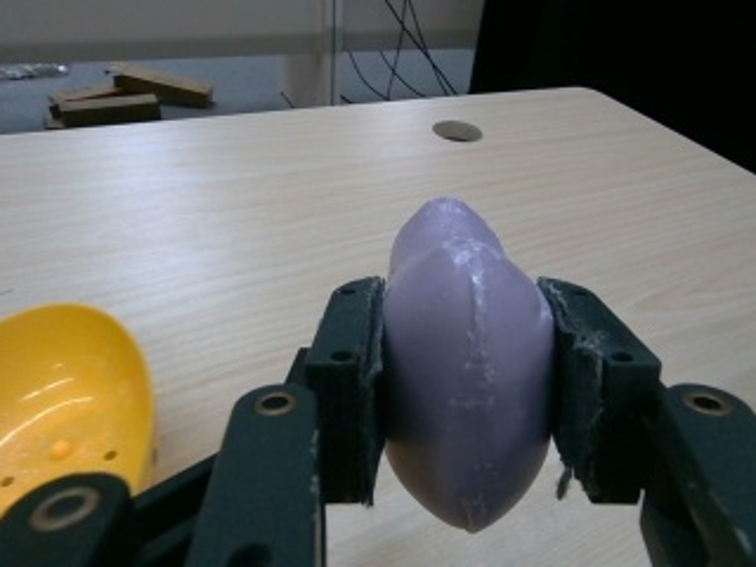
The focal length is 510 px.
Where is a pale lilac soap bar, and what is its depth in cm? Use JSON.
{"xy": [468, 324], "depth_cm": 7.8}
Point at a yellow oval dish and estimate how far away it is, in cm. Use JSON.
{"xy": [34, 398], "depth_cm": 20.9}
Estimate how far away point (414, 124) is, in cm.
52.2
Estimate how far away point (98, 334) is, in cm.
20.2
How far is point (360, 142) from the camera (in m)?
0.471
